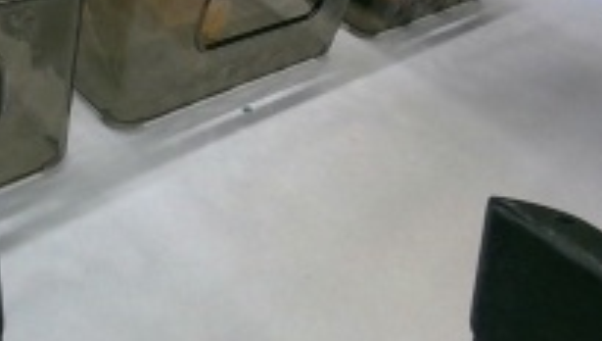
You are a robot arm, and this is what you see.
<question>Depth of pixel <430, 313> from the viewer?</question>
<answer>9.4 inches</answer>
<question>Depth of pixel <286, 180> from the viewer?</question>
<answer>10.6 inches</answer>
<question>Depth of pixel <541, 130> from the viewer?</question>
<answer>14.6 inches</answer>
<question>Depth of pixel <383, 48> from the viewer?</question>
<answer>15.2 inches</answer>
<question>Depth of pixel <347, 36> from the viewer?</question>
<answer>15.2 inches</answer>
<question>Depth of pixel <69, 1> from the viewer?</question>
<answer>7.3 inches</answer>
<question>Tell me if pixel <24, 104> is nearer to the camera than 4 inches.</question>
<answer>nope</answer>
